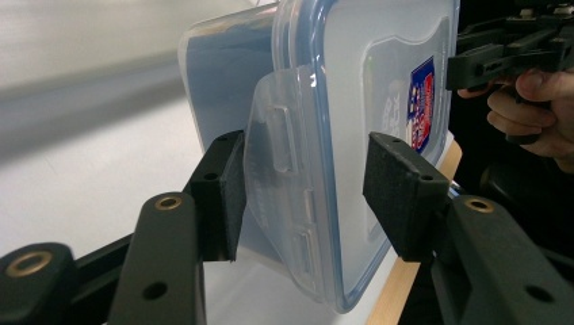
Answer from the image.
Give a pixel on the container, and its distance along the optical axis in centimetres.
[351, 102], 13 cm
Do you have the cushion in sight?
no
